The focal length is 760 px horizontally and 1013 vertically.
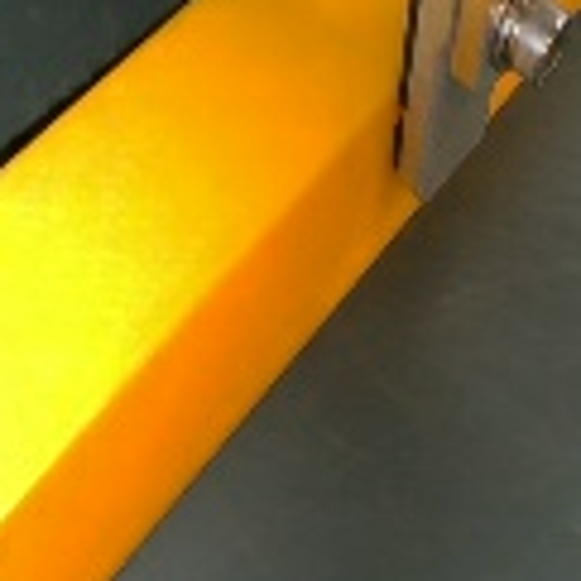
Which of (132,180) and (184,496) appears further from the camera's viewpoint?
(184,496)

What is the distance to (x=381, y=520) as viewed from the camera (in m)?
0.131

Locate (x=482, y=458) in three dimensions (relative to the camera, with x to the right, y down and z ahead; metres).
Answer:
(0.034, 0.022, 0.134)

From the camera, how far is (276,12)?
0.128 meters

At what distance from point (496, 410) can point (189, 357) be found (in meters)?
0.060

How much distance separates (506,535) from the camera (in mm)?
128

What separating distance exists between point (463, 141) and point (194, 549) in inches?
2.77

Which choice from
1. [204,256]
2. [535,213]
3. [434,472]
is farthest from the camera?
[535,213]

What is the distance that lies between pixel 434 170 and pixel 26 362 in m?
0.069

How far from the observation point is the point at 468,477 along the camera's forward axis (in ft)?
0.436

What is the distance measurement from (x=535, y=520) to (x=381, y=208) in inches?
1.91

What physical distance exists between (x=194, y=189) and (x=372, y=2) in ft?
0.139

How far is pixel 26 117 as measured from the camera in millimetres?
161

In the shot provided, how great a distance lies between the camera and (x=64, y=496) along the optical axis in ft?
0.334

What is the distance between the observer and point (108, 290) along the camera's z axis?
0.346 ft

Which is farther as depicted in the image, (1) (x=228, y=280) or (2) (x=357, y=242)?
(2) (x=357, y=242)

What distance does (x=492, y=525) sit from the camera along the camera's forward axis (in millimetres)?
129

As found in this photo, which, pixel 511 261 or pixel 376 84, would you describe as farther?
pixel 511 261

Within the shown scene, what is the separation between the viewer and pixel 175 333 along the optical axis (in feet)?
0.342

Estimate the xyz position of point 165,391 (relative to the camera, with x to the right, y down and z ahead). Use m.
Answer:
(-0.018, 0.011, 0.109)

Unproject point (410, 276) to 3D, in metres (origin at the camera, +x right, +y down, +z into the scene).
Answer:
(0.024, -0.002, 0.151)

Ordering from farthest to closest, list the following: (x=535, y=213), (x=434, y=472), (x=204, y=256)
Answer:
(x=535, y=213), (x=434, y=472), (x=204, y=256)

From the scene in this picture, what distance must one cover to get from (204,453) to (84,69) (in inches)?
2.94
